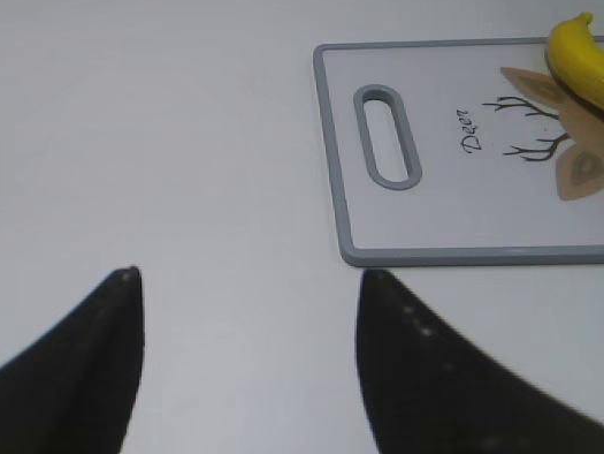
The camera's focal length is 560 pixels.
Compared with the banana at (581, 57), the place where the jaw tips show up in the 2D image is lower.
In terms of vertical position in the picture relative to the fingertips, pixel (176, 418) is further down.
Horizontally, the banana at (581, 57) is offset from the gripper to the right.
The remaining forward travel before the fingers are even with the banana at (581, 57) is 0.36 m.
